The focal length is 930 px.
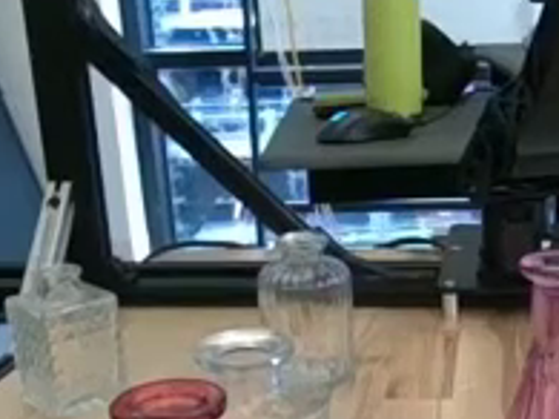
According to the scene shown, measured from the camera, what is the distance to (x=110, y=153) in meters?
0.837

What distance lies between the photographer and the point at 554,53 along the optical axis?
24.51 inches

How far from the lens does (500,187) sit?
0.702 m

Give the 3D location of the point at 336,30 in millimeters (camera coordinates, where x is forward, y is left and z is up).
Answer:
(3307, -213, 611)

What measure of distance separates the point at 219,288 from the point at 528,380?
18.69 inches

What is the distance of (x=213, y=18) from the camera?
11.996 feet

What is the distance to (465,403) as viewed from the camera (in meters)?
0.567

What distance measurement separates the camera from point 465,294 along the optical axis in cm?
74.1

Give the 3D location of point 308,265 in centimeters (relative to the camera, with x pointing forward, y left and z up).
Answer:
(60.3, -2.0, -3.6)

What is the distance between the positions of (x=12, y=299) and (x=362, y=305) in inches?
10.86

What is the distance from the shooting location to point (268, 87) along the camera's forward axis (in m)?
3.586

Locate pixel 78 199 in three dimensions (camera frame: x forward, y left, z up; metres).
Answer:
(0.801, 0.159, 0.006)

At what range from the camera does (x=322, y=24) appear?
3.321 metres

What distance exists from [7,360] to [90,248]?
128mm

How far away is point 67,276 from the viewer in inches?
26.16
